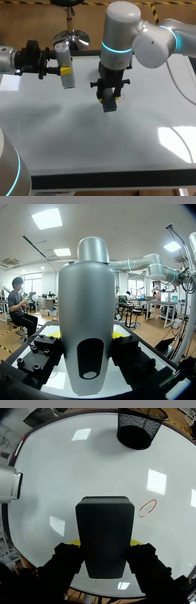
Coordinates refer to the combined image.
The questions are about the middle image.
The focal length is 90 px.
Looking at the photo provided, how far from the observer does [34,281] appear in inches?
178.83

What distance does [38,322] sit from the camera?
8.049 ft

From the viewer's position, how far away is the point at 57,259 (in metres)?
3.27

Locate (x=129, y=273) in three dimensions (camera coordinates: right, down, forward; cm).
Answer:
(211.0, -184.5, 525.7)

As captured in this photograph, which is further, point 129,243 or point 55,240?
point 129,243

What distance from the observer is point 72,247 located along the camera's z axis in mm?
2506

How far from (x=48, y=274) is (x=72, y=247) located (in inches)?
124.55

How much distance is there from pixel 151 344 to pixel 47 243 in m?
3.85

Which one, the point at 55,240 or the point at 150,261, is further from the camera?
the point at 55,240

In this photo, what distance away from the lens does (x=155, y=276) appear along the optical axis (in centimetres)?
46.6

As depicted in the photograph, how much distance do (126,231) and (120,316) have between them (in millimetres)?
2391

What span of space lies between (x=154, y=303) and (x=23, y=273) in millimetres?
7347

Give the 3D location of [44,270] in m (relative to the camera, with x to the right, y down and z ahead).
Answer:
(-3.266, -1.984, 4.366)

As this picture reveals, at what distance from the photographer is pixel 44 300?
166.17 inches

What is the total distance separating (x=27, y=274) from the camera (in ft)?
14.33

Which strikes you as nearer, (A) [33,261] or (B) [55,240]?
(B) [55,240]

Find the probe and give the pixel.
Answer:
(87, 318)

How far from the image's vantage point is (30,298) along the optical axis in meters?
3.95
